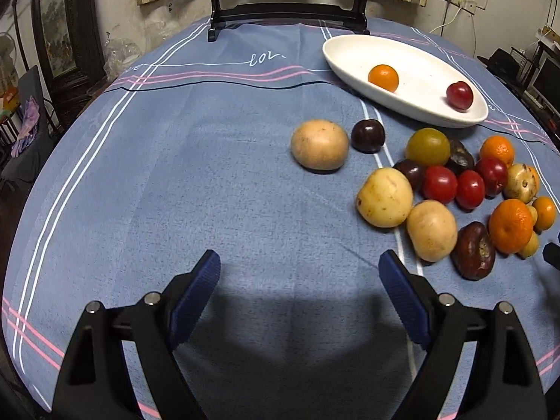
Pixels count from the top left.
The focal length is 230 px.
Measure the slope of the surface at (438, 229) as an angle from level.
about 30°

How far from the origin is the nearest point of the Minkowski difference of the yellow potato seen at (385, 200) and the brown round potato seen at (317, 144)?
about 3.1cm

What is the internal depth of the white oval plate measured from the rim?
about 3.0cm

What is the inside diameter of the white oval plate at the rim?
about 24.4cm

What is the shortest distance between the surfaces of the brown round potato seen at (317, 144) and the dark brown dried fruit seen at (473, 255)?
about 10.0cm

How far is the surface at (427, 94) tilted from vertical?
about 90°

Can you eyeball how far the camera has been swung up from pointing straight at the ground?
about 31°

